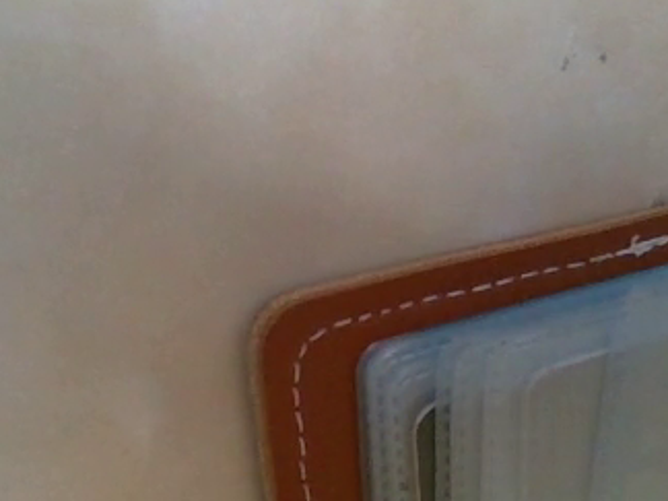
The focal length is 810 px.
**Distance of pixel (357, 64) from the lens in cm?**
7.6 cm.

**What's the depth to pixel (588, 444) in cm?**
8.9 cm.

**How far off is pixel (508, 349) from whoever took this picture in cm?**
8.2 cm.

**So how far away from us is pixel (487, 429) in this picture in cm?**
8.3 cm.

**What's the distance to pixel (396, 95) from the camera position in cm?**
7.9 cm.

**distance from camera to pixel (145, 324) in cm?**
7.5 cm.

